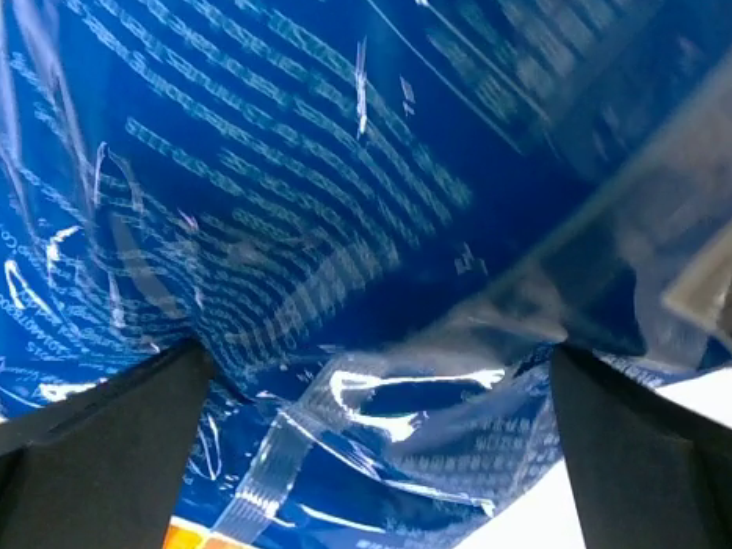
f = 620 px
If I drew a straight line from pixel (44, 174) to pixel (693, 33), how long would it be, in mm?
119 mm

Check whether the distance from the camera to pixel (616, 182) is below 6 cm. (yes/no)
no

